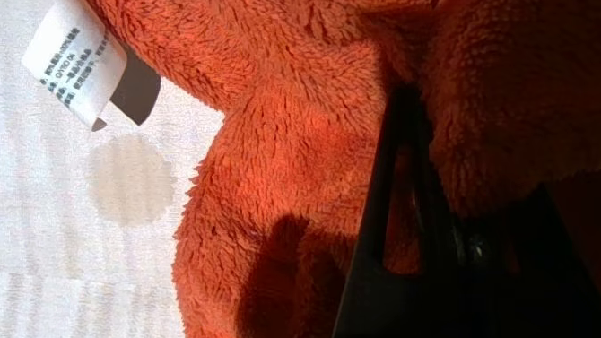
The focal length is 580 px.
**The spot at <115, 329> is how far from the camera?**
200mm

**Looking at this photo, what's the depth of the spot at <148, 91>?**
174mm

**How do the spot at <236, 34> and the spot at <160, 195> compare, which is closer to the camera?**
The spot at <236, 34>

